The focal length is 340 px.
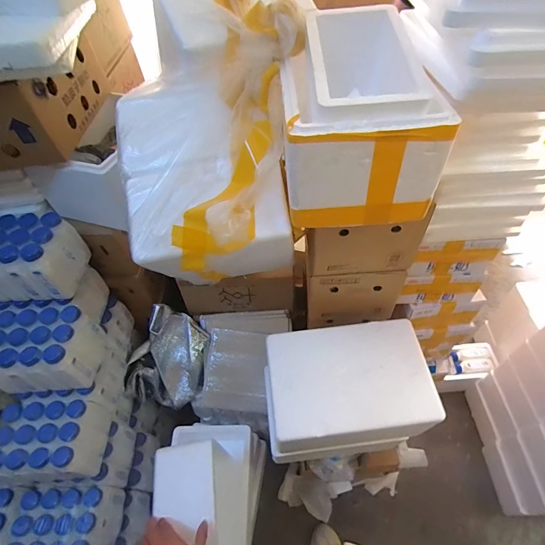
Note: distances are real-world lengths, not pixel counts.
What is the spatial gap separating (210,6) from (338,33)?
23.1cm

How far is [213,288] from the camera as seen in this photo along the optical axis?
1027 millimetres

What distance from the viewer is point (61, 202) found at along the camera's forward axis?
865mm

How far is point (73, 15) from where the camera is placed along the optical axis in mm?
656

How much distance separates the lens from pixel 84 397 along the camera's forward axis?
837 millimetres

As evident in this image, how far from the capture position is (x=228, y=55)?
572 millimetres

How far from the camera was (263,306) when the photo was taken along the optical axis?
1.095m

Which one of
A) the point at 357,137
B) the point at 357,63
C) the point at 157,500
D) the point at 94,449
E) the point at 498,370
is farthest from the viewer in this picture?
the point at 498,370

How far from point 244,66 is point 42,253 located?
0.557 meters

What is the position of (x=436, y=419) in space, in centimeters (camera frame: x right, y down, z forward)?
(32.8, 29.4, 68.4)

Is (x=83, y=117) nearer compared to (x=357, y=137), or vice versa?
(x=357, y=137)

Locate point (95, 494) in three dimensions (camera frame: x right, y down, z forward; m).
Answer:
(-0.421, 0.530, 0.836)

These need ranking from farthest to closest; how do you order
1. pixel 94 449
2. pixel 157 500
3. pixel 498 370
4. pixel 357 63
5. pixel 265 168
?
1. pixel 498 370
2. pixel 94 449
3. pixel 157 500
4. pixel 357 63
5. pixel 265 168

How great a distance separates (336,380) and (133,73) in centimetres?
114.4

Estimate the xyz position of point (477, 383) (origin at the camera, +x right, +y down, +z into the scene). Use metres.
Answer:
(0.820, 0.441, 1.357)

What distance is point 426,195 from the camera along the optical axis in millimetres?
515

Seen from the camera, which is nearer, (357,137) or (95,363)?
(357,137)

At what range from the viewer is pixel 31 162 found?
752mm

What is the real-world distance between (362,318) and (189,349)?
20.84 inches

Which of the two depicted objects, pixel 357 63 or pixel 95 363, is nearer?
pixel 357 63

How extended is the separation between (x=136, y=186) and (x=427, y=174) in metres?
0.483

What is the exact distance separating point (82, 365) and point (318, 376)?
0.535m

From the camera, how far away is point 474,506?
4.092 feet
